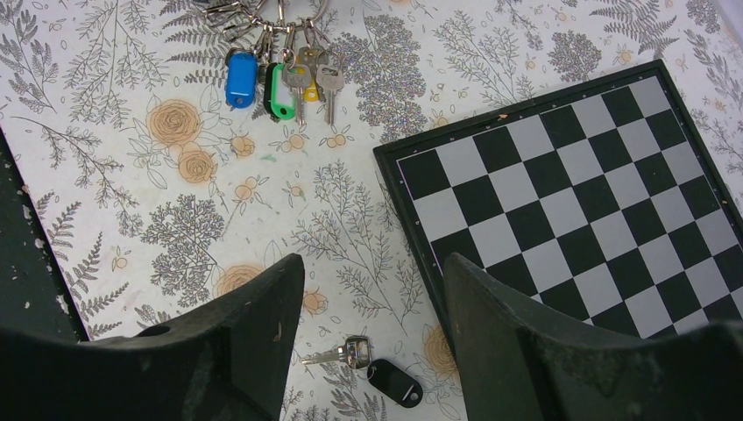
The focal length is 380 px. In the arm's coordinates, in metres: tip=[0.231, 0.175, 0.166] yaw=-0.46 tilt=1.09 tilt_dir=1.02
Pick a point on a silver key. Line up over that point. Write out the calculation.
Silver key: at (329, 79)
Going straight down, the gripper lands at: (342, 279)
Error right in the picture ≈ -0.014 m
Error up in the picture ≈ 0.174 m
Picture right, in the arm's axes = (cos(yaw), sin(yaw)) = (cos(-0.46), sin(-0.46)) = (0.896, -0.444)
Picture up, in the arm's axes = (-sin(yaw), cos(yaw)) = (0.444, 0.896)
Move = error right · picture right + error up · picture up = -0.014 · (0.896, -0.444) + 0.174 · (0.444, 0.896) = (0.065, 0.162) m
New position = tip + move = (0.231, 0.175) + (0.065, 0.162) = (0.296, 0.337) m
Distance to move = √(0.065² + 0.162²) = 0.175 m
Already lined up (within 0.02 m)? 0.175 ≥ 0.02, so no
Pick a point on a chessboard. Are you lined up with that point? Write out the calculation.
Chessboard: at (563, 188)
Going straight down, the gripper lands at: (342, 279)
Error right in the picture ≈ 0.193 m
Error up in the picture ≈ 0.078 m
Picture right, in the arm's axes = (cos(yaw), sin(yaw)) = (cos(-0.46), sin(-0.46)) = (0.896, -0.444)
Picture up, in the arm's axes = (-sin(yaw), cos(yaw)) = (0.444, 0.896)
Move = error right · picture right + error up · picture up = 0.193 · (0.896, -0.444) + 0.078 · (0.444, 0.896) = (0.208, -0.016) m
New position = tip + move = (0.231, 0.175) + (0.208, -0.016) = (0.439, 0.159) m
Distance to move = √(0.208² + (-0.016)²) = 0.209 m
Lined up (within 0.02 m)? 0.209 ≥ 0.02, so no
